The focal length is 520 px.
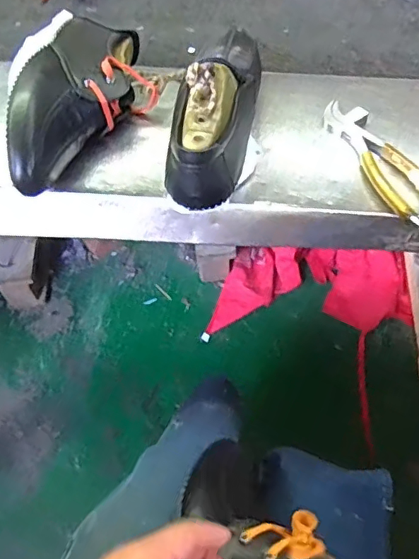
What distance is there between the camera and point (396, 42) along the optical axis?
0.707 meters

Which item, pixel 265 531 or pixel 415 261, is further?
pixel 415 261

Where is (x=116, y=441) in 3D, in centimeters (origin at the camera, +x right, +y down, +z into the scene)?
(-18.7, 32.3, 106.3)

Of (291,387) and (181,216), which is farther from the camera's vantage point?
(291,387)

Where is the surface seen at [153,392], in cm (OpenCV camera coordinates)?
(-11.8, 23.8, 111.0)

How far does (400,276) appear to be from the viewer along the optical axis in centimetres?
114.4

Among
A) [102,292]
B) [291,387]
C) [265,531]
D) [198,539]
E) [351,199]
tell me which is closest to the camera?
[198,539]

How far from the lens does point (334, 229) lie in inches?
20.58

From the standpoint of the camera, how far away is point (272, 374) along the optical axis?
3.651ft

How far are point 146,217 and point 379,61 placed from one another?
0.408 metres

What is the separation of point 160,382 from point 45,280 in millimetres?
381

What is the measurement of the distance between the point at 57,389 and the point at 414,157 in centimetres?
86.7

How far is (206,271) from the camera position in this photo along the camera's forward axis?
1179 mm

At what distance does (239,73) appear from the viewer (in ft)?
1.636

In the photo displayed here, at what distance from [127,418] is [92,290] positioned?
0.318 m

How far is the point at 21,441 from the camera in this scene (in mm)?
1071

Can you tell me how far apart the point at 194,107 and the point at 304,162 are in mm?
146

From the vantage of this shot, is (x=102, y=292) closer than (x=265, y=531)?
No

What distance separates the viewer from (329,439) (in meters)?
1.032

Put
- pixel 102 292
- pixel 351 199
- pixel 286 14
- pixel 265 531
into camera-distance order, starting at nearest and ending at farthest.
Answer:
pixel 265 531, pixel 351 199, pixel 286 14, pixel 102 292

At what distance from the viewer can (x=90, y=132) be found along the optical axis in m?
0.539

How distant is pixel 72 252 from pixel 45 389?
1.115ft

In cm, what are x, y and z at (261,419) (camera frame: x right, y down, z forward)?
(10.8, 28.6, 107.7)
